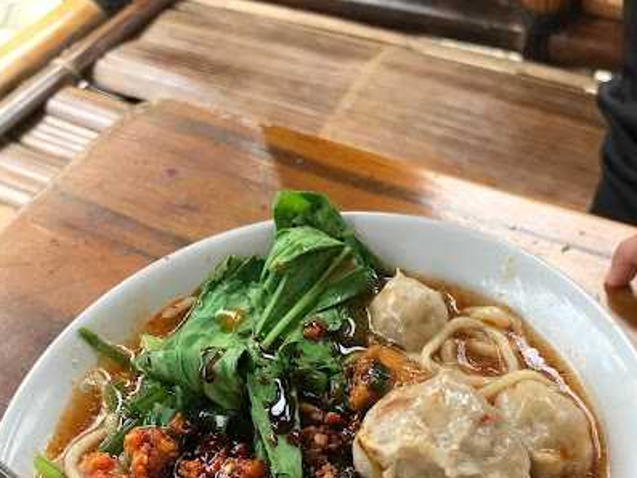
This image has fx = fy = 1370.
How far off is the green leafy vegetable at (x=259, y=339) from whoever took this picture in cm? Answer in JSON.
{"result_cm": 41.1}

Depth estimate for the round meatball at (x=445, y=465), please. Give it in cm. Answer in JSON.
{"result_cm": 36.2}

Tell me the distance from the camera to the spot at (x=154, y=234). Give it in cm. Answer in JSON.
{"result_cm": 49.0}

Looking at this photo, what's the depth of the spot at (x=531, y=414) in cm? Answer in JSON.
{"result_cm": 39.1}

